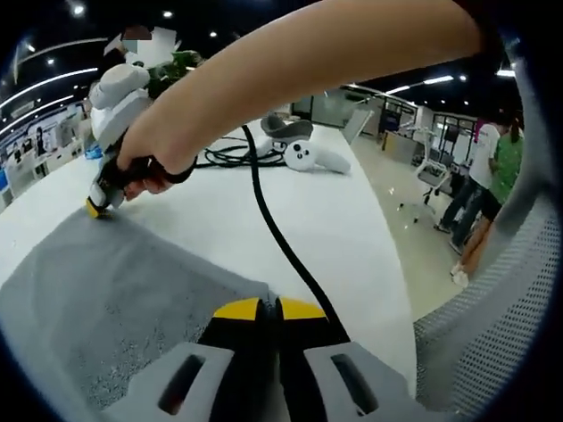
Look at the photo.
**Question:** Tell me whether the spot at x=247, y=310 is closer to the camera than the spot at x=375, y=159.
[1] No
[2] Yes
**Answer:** 2

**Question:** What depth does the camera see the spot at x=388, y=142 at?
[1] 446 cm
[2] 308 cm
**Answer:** 1

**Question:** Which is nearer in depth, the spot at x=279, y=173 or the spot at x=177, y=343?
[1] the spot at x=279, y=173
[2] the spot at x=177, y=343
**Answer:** 2

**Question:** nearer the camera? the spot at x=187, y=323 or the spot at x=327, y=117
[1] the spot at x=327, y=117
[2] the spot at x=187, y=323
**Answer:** 2

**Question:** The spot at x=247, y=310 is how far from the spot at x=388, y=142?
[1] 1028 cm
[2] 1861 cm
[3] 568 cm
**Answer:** 3

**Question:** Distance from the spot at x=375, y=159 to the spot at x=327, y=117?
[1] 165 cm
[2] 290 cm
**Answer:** 2

